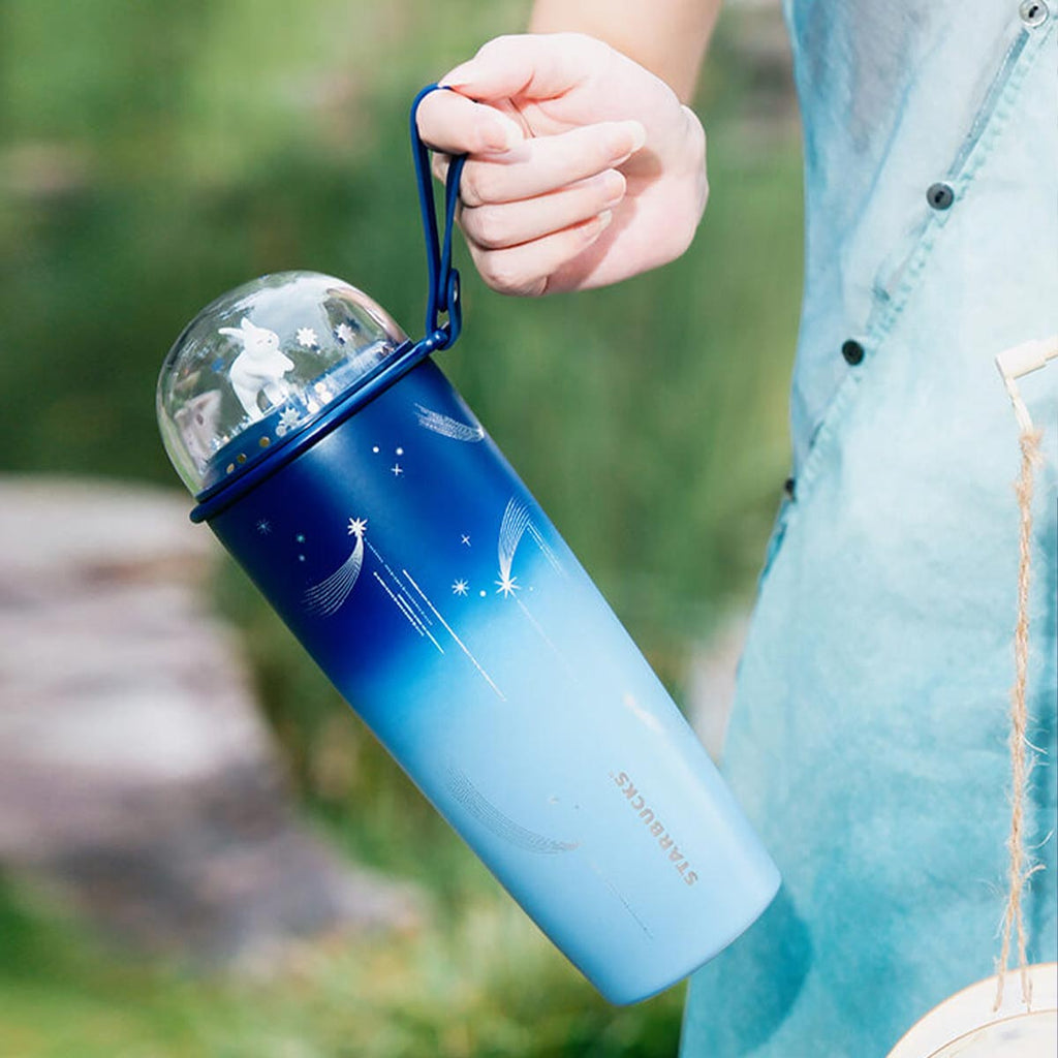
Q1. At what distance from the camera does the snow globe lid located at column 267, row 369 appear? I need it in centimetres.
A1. 62 cm

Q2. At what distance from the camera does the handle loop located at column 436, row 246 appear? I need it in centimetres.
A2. 63 cm

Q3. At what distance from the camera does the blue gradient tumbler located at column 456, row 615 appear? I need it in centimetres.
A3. 61 cm

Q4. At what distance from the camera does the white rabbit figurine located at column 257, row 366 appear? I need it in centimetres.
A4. 62 cm

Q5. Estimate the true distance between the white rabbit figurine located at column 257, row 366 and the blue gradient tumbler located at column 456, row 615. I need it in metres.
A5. 0.09 m

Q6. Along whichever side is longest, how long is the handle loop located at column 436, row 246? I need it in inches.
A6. 3 in

